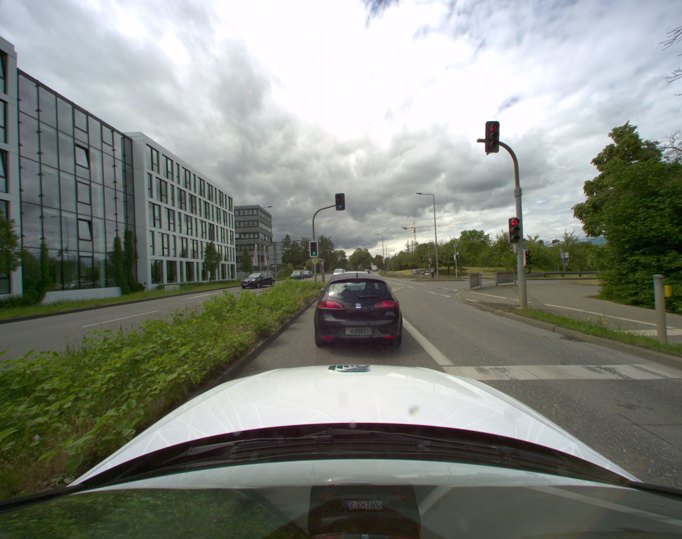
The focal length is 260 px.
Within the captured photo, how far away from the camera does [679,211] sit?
8.77 meters

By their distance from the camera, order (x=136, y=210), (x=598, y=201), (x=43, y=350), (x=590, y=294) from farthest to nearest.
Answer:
(x=136, y=210) → (x=598, y=201) → (x=590, y=294) → (x=43, y=350)

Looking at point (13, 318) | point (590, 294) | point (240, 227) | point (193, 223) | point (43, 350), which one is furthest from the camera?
point (240, 227)

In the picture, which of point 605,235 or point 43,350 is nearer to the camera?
point 43,350

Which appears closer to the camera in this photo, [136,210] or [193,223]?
[136,210]

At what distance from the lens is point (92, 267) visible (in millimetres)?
25034

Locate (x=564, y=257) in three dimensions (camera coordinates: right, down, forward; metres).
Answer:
(35.03, -1.63, 40.84)

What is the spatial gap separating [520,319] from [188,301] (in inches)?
599

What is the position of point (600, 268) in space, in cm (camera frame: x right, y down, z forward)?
(1204, 0, 1207)

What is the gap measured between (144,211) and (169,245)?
5.50m

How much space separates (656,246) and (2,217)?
99.7 ft

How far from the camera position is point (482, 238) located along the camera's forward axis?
62.8 meters

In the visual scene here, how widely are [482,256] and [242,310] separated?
52.3 m

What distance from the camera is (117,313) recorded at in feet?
33.3

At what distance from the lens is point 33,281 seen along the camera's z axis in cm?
1991

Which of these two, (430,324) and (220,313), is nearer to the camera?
(220,313)

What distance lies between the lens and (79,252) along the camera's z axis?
23.9 metres

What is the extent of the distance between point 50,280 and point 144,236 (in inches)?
407

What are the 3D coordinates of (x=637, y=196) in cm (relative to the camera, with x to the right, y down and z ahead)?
(1112, -268, 972)

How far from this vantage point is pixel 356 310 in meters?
4.63

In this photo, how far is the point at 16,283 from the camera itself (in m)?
18.3

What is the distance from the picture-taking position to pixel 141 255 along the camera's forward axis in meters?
30.3

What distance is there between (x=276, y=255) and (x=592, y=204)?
38.1 meters
